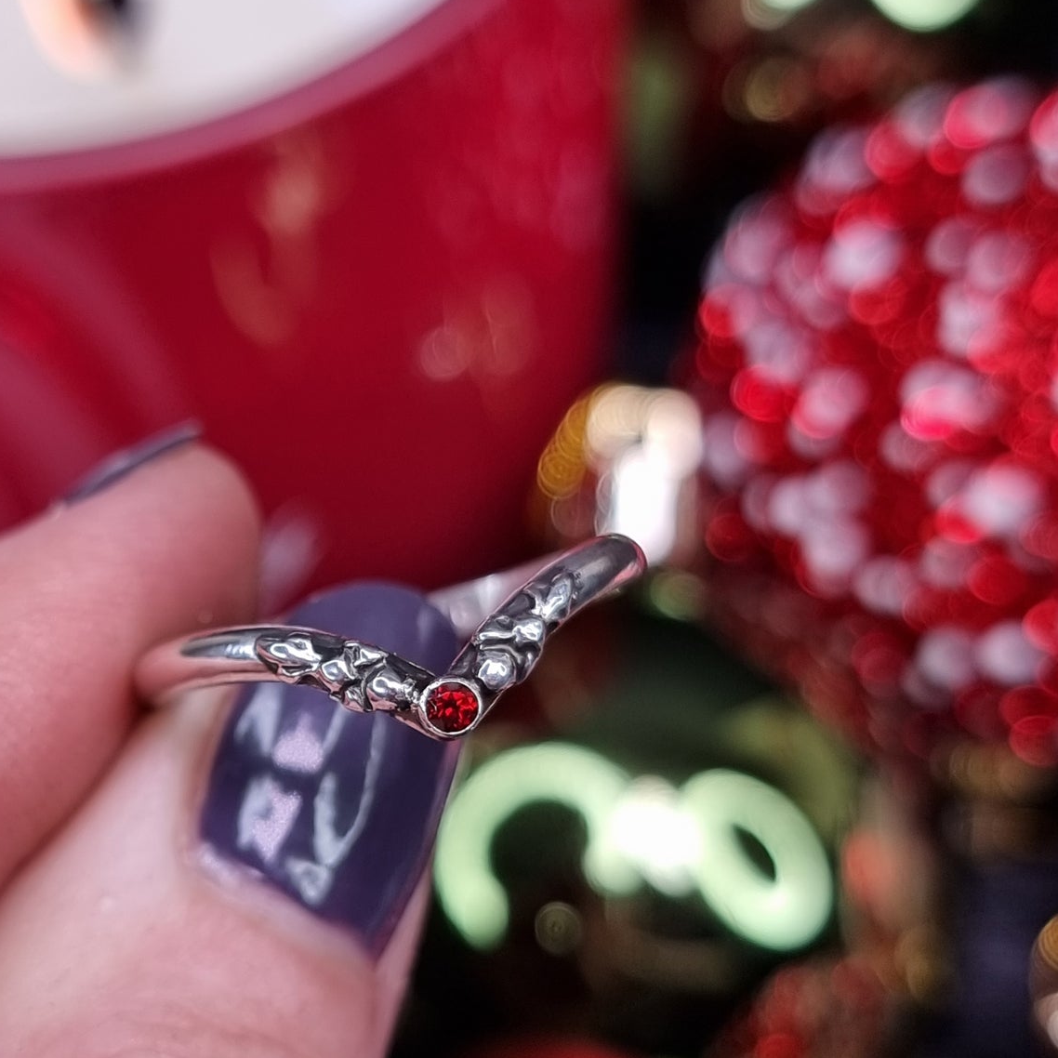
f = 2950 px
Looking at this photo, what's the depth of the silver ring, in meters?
0.108 metres
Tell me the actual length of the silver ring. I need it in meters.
0.019 metres
